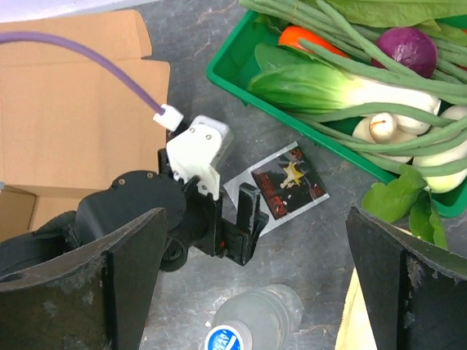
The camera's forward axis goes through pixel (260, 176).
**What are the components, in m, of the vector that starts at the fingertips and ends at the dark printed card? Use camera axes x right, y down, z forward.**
[0.044, -0.007, 0.298]

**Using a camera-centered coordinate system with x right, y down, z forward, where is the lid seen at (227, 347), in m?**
[-0.023, 0.120, 0.223]

